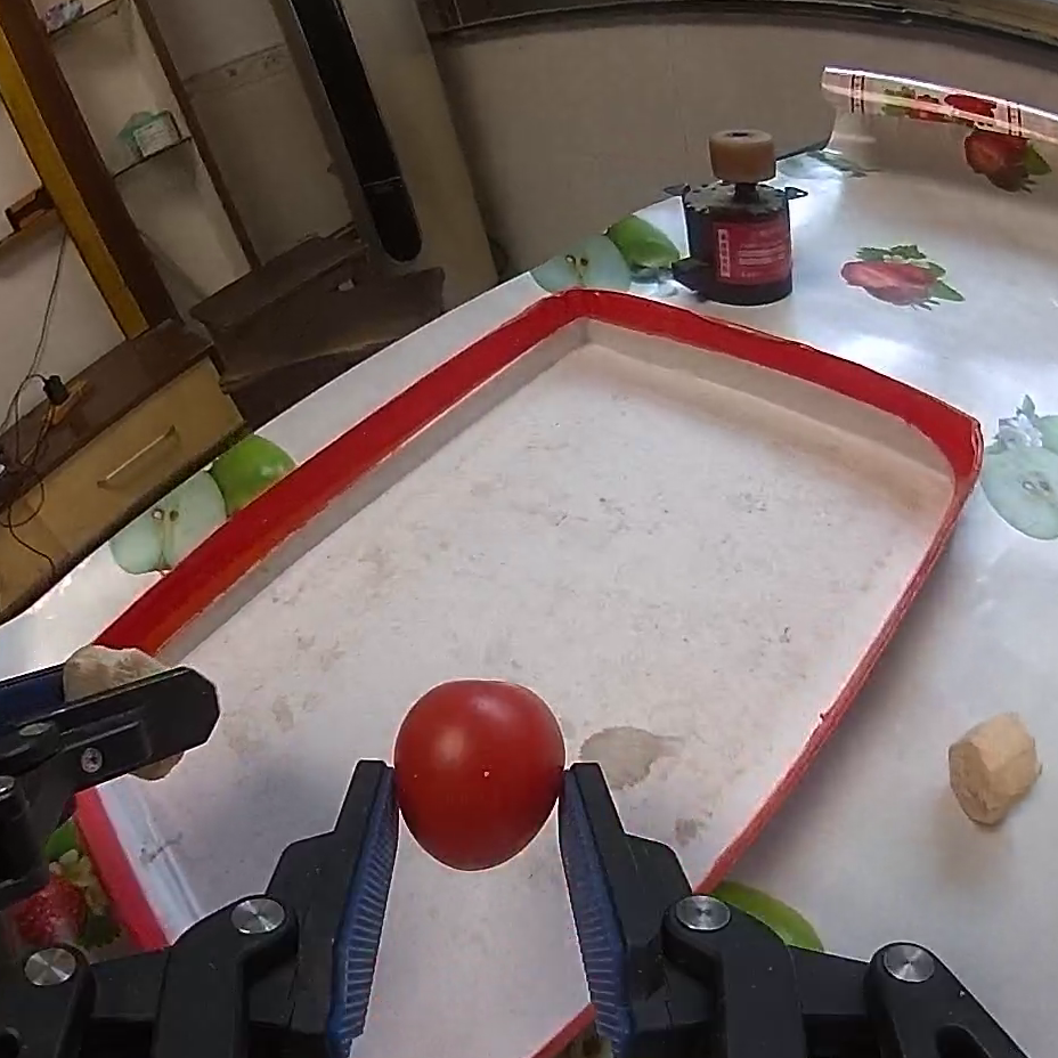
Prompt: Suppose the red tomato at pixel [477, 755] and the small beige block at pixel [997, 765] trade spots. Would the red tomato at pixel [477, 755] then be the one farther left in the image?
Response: no

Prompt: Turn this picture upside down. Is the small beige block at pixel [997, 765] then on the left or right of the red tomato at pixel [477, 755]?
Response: left

